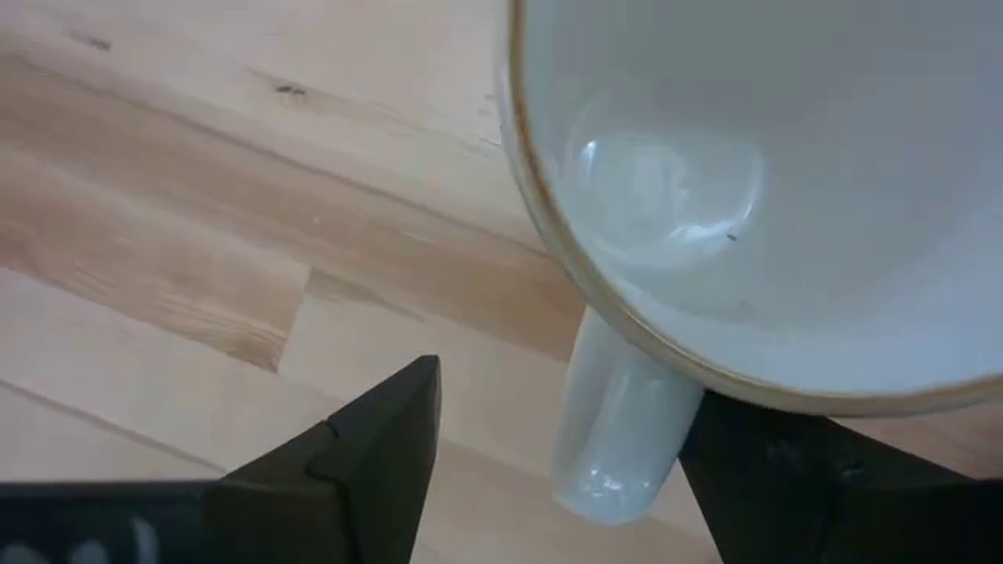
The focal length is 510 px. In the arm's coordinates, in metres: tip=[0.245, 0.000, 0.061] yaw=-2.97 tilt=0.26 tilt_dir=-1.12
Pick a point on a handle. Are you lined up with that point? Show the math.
Handle: at (632, 400)
Going straight down, the gripper lands at: (549, 312)
Offset right in the image ≈ 0.012 m
Offset up in the image ≈ 0.003 m
Image right, in the arm's axes = (cos(yaw), sin(yaw)) = (cos(-2.97), sin(-2.97)) = (-0.985, -0.171)
Image up, in the arm's axes = (-sin(yaw), cos(yaw)) = (0.171, -0.985)
Move = offset right · image right + offset up · image up = 0.012 · (-0.985, -0.171) + 0.003 · (0.171, -0.985) = (-0.011, -0.005) m
Target = tip + move = (0.245, 0.000) + (-0.011, -0.005) = (0.234, -0.005) m
Length of the move = √((-0.011)² + (-0.005)²) = 0.012 m
Lined up (within 0.02 m)? 0.012 < 0.02, so yes
